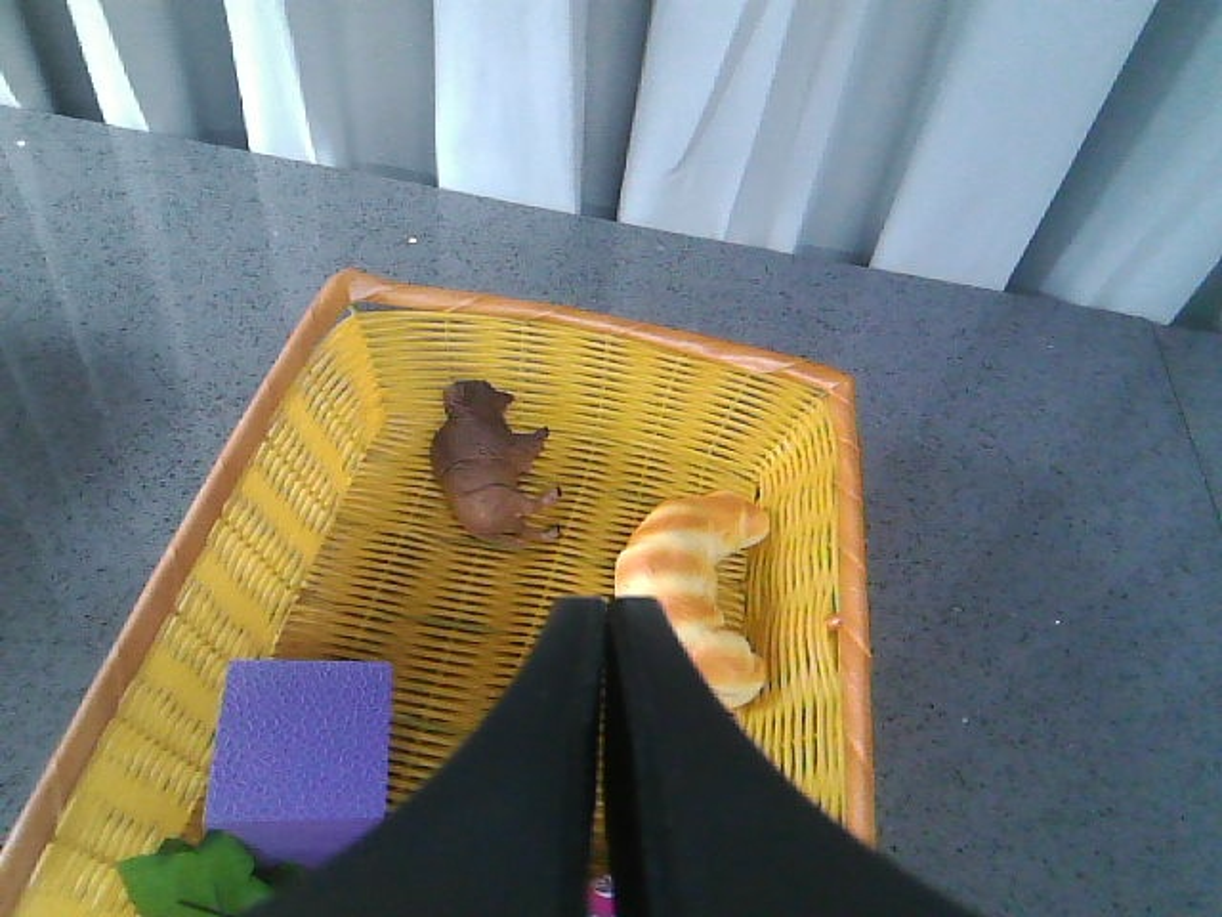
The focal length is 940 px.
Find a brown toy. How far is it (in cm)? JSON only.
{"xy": [482, 459], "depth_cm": 47.3}
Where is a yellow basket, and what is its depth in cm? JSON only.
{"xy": [316, 549], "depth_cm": 45.5}
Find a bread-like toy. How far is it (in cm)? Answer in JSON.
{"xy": [673, 554], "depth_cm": 44.0}
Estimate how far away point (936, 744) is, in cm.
44.9
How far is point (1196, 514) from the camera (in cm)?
56.3
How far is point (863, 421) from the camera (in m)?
0.576
